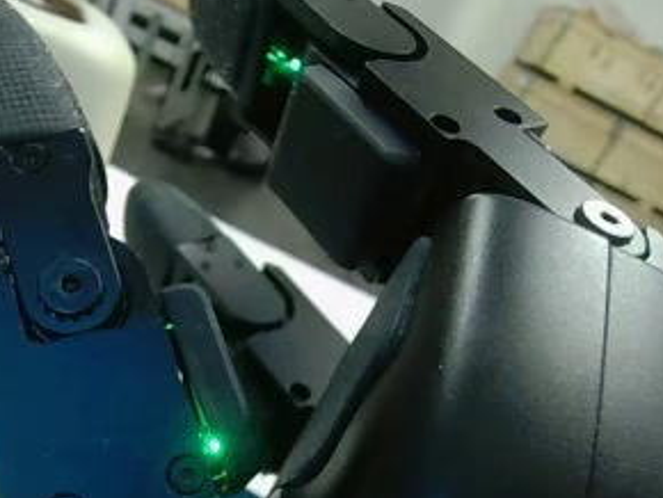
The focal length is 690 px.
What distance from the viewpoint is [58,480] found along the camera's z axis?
0.213ft

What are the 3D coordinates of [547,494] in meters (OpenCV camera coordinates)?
(0.017, 0.019, 0.054)

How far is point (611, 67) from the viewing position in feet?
9.24

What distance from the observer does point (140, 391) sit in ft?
0.22

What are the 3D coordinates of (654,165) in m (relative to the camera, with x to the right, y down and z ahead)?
(1.210, -0.298, 2.833)

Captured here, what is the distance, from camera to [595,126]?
2.85m

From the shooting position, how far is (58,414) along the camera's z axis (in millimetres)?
67

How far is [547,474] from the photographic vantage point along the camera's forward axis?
0.06 meters

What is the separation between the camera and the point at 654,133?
2834 millimetres

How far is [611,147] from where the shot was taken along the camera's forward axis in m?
2.85

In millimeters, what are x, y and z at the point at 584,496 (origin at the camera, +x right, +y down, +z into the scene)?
(20, 20, 55)

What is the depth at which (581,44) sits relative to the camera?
2.82 metres
